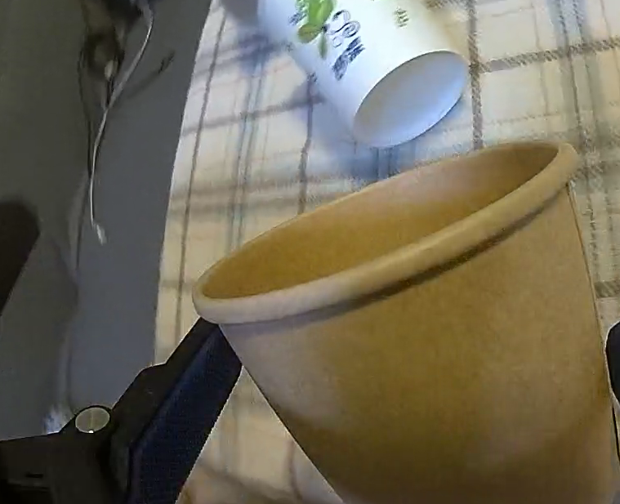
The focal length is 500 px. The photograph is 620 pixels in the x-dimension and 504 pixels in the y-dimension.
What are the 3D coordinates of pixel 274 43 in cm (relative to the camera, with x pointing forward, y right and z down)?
(29.5, -2.6, -12.7)

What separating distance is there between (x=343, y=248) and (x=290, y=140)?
0.141 m

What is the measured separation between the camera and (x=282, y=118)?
27.4cm

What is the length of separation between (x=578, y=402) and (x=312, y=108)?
211mm

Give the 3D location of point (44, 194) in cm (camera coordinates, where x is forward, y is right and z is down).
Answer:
(81.8, -48.5, -8.4)

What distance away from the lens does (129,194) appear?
2.501ft

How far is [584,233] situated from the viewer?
162 millimetres

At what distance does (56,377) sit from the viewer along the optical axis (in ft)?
2.661

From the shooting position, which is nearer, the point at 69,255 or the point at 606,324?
the point at 606,324

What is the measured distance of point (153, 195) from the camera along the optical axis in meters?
0.715

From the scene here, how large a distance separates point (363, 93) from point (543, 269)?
0.118 m

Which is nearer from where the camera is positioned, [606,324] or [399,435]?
[399,435]

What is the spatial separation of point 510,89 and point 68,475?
0.202 m

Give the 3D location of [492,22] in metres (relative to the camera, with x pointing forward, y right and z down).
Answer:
(0.201, 0.081, -0.104)

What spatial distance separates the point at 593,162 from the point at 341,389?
0.457 feet

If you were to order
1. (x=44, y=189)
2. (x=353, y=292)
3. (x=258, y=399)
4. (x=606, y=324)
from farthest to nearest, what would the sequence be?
(x=44, y=189)
(x=258, y=399)
(x=606, y=324)
(x=353, y=292)

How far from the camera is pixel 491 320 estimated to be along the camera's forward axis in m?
0.075

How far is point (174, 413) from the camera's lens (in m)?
0.090

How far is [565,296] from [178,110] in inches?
28.44

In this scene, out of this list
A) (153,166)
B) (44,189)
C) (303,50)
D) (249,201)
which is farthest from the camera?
(44,189)

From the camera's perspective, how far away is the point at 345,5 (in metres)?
0.178

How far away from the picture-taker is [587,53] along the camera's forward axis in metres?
0.170

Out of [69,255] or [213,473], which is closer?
[213,473]
